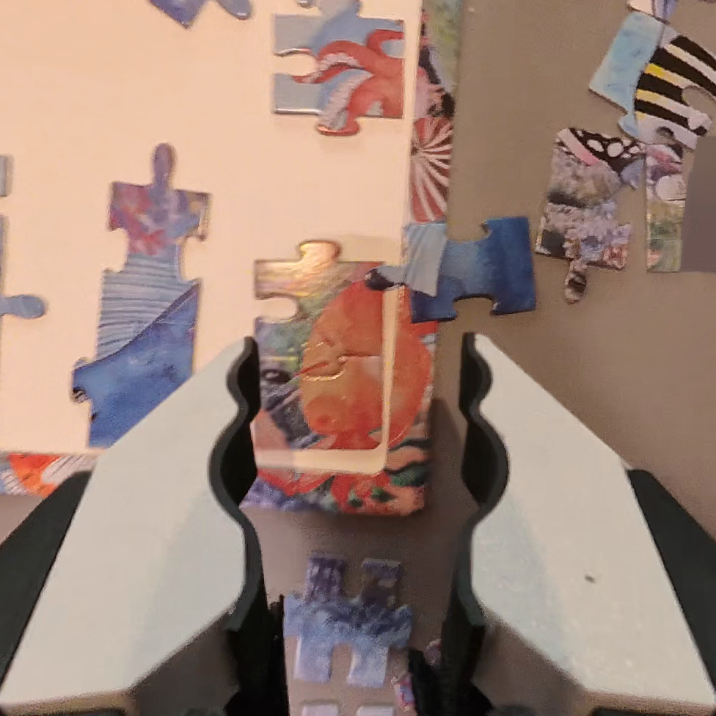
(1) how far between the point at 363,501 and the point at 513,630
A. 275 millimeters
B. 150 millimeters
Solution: B.
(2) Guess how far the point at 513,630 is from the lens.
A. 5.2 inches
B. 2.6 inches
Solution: B.
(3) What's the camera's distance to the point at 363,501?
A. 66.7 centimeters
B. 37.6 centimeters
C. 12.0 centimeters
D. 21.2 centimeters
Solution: D.
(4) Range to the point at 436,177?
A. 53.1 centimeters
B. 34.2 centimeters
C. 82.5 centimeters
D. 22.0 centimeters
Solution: D.
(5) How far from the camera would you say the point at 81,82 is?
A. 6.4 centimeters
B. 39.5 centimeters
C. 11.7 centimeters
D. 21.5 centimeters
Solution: D.
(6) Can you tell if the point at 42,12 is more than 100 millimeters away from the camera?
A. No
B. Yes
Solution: B.
